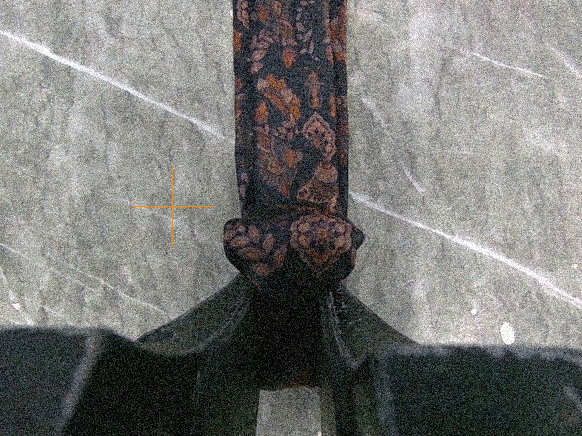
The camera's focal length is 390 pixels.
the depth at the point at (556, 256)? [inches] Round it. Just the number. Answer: 6
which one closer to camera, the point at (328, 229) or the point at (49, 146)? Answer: point at (328, 229)
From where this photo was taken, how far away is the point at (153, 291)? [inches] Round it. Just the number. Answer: 6
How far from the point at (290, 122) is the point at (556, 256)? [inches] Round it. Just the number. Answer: 5
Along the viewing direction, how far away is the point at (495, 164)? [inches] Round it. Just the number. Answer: 6
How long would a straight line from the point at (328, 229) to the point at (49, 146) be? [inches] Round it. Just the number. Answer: 5
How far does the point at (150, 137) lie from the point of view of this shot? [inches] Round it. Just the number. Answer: 6
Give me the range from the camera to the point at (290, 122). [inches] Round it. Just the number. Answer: 6
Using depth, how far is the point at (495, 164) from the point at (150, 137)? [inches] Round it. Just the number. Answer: 6
